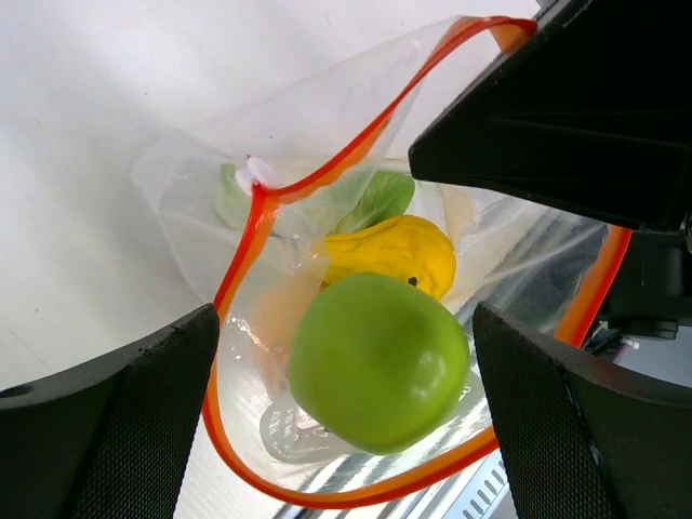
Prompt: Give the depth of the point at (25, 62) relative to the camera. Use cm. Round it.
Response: Depth: 31 centimetres.

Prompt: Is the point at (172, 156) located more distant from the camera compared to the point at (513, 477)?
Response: yes

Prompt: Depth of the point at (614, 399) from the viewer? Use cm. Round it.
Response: I'd say 7 centimetres.

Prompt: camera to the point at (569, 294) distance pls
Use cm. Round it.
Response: It's roughly 42 centimetres from the lens.

